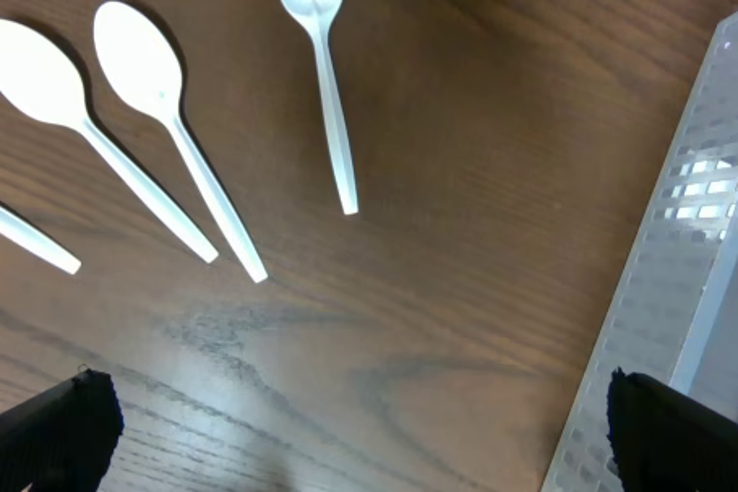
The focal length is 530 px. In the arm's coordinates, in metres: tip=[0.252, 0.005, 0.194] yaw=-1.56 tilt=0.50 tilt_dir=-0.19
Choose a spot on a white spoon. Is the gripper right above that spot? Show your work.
White spoon: pixel (135, 52)
Spot straight below the gripper: (315, 287)
Gap right in the picture ≈ -0.100 m
Gap up in the picture ≈ 0.127 m
Picture right, in the arm's axes = (cos(yaw), sin(yaw)) = (cos(-1.56), sin(-1.56)) = (0.011, -1.000)
Picture up, in the arm's axes = (-sin(yaw), cos(yaw)) = (1.000, 0.011)
Move = gap right · picture right + gap up · picture up = -0.100 · (0.011, -1.000) + 0.127 · (1.000, 0.011) = (0.126, 0.101) m
Target = tip + move = (0.252, 0.005) + (0.126, 0.101) = (0.378, 0.106) m
Length of the move = √(0.126² + 0.101²) = 0.161 m
Lined up (within 0.02 m)? 0.161 ≥ 0.02, so no
